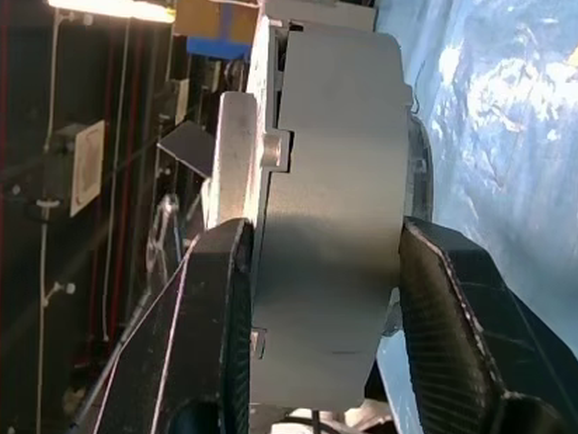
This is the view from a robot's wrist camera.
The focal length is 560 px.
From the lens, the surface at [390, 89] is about 10.1 centimetres away.
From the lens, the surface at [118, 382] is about 6.4 centimetres away.
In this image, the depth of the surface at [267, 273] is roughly 9.6 centimetres.
